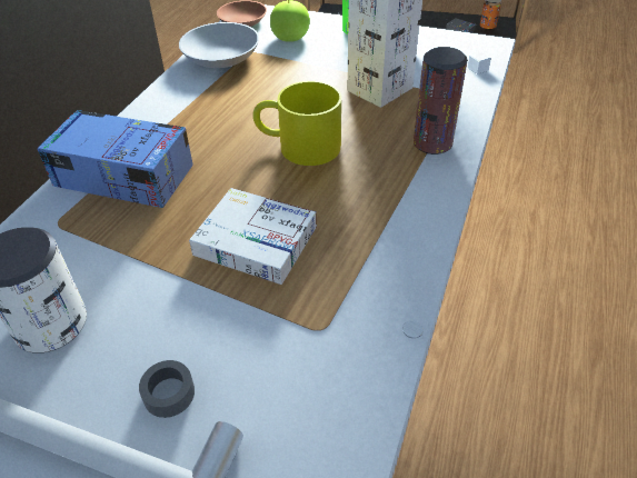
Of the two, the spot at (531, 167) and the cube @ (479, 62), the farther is the spot at (531, 167).
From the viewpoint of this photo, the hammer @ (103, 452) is 19.1 inches away.
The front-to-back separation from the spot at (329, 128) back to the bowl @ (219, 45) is 10.3 inches.
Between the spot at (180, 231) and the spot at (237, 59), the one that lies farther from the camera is the spot at (237, 59).
